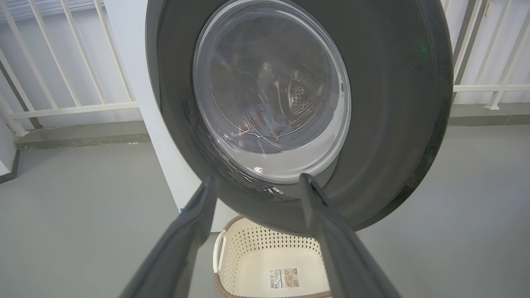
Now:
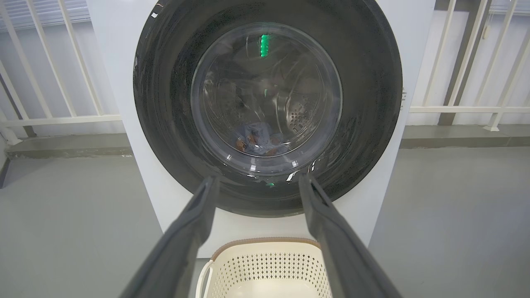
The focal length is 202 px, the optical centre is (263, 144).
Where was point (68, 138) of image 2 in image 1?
[75, 127]
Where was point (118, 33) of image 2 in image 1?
[129, 20]
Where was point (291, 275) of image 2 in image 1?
[297, 244]
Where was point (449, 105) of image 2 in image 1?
hidden
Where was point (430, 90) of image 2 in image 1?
hidden
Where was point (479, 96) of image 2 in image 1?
[479, 74]
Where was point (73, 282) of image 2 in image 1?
[95, 258]
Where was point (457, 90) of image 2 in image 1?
[458, 69]
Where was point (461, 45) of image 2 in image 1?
[462, 23]
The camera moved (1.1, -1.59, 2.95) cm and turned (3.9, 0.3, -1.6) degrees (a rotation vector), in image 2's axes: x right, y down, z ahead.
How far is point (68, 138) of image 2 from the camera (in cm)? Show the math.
Match in image 1: (75, 127)
Lens distortion: too large to triangulate
Depth ≈ 123.7 cm
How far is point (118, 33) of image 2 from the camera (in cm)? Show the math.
Match in image 1: (129, 20)
Lens distortion: too large to triangulate
Depth ≈ 32.8 cm
